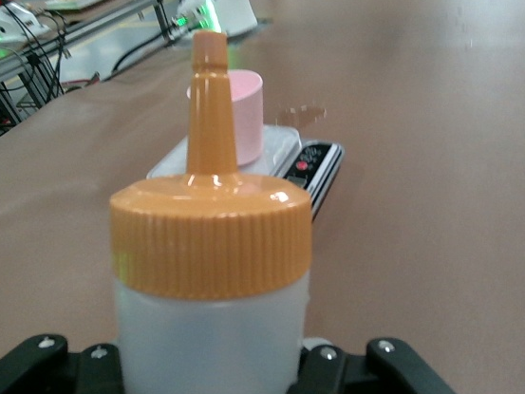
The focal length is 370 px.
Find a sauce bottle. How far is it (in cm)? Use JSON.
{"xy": [210, 271], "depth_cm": 7.3}
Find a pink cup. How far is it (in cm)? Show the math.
Location: (250, 121)
Opposite edges: (244, 69), (254, 162)
Apparent span = √((254 - 244)² + (162 - 69)²) = 94 px
Actual span ≈ 9.9 cm
Distance = focal length × actual span / apparent span = 370 × 9.9 / 94 = 39.0 cm
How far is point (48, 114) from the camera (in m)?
0.71
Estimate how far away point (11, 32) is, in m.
1.32
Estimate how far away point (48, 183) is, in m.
0.52
